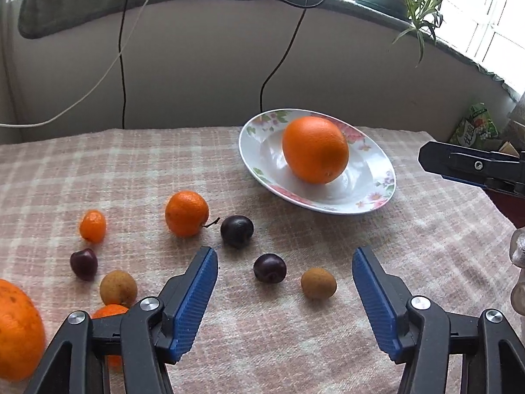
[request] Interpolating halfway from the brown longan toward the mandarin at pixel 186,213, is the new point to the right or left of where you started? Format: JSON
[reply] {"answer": "left"}
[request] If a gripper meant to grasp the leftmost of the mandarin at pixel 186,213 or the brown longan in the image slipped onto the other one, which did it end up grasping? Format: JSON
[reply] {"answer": "the brown longan"}
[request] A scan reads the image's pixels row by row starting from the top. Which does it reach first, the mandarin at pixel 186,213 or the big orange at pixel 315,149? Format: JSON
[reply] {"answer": "the big orange"}
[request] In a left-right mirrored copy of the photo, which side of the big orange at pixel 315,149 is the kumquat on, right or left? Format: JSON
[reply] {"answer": "right"}
